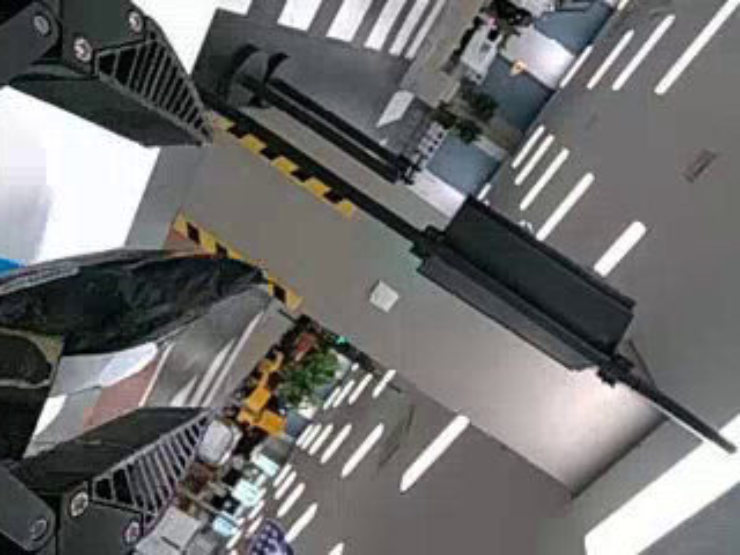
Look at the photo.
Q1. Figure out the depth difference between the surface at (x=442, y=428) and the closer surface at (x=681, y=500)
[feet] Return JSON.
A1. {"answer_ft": 8.1}

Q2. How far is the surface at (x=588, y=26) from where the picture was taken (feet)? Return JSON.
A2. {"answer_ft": 28.1}

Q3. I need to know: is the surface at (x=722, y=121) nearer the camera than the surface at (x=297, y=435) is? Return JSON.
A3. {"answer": true}

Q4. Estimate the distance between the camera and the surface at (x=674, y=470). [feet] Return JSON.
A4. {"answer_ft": 7.1}

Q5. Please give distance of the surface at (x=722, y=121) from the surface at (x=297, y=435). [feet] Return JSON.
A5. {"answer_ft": 20.9}

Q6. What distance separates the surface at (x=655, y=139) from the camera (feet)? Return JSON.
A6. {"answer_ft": 15.1}

